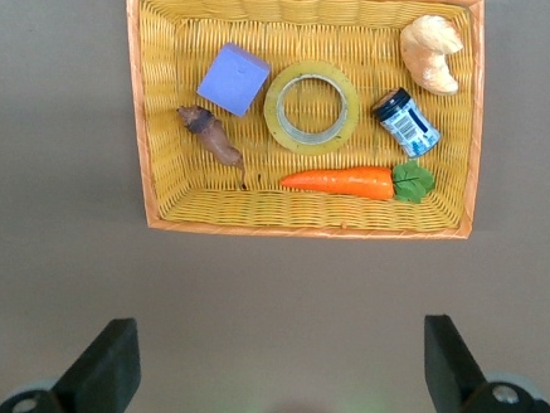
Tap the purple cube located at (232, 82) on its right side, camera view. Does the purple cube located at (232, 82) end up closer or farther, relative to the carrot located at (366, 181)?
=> Farther
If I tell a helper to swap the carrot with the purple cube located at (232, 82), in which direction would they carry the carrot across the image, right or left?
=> Left
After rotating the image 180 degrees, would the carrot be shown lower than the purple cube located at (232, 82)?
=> No
